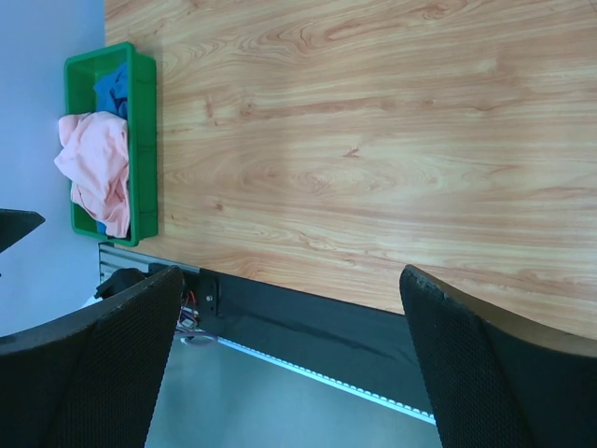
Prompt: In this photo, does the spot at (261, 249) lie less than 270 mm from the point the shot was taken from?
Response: No.

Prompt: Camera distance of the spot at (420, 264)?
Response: ~441 mm.

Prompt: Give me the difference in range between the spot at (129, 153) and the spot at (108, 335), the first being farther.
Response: ~571 mm.

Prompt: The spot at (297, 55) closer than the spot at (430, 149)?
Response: No.

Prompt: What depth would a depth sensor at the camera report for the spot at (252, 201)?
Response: ~585 mm.

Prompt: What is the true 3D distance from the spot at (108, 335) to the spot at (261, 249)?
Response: ~496 mm.

